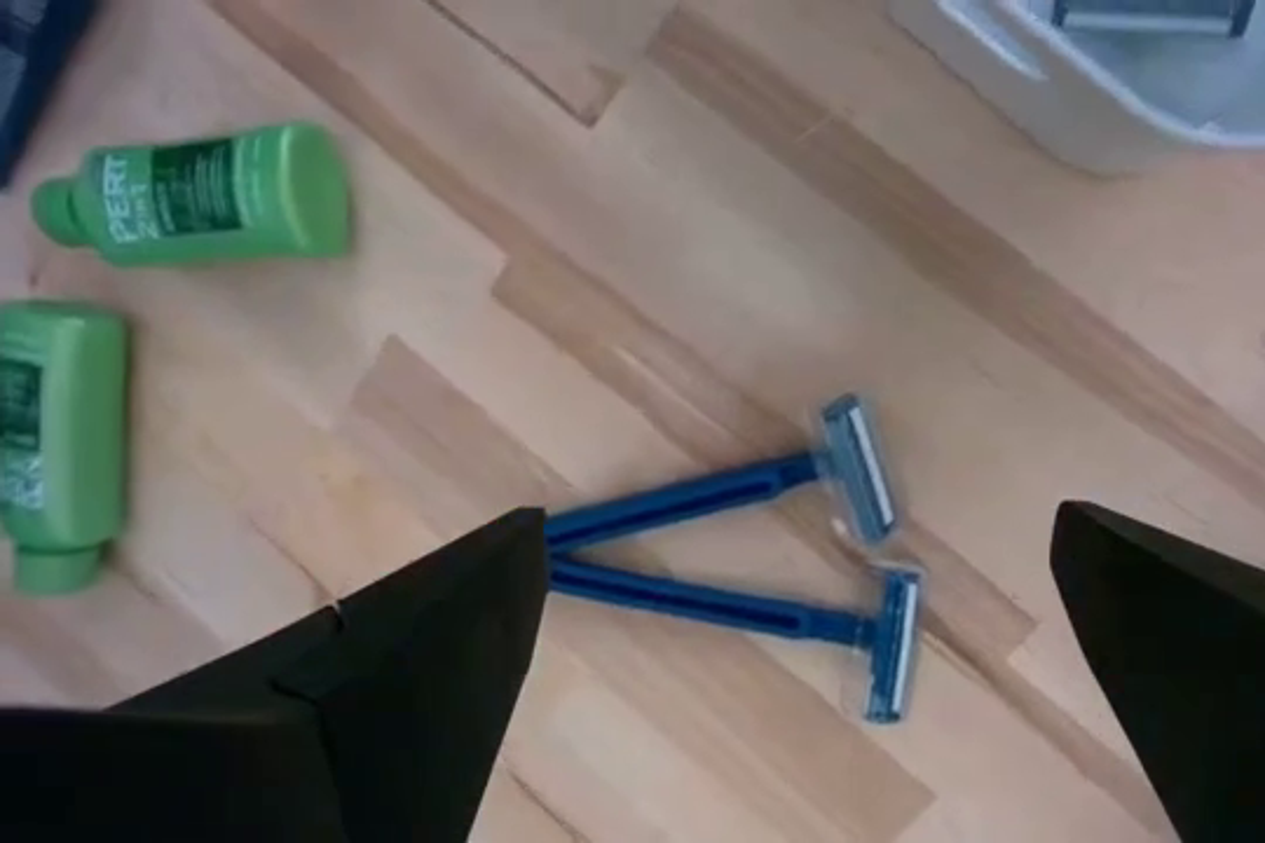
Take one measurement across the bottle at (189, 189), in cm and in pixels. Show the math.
Real size ≈ 3.4 cm
Edge pixels: (187, 144), (193, 261)
Size in the image = √((193 - 187)² + (261 - 144)²) = 117 px
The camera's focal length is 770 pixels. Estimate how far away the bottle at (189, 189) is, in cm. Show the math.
Distance = focal length × real size / size in the image = 770 × 3.4 / 117 = 22.4 cm
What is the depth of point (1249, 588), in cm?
7.6
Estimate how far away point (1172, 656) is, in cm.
8.2
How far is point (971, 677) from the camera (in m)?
0.22
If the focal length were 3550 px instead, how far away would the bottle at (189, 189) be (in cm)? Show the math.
Distance = focal length × real size / size in the image = 3550 × 3.4 / 117 = 103.2 cm
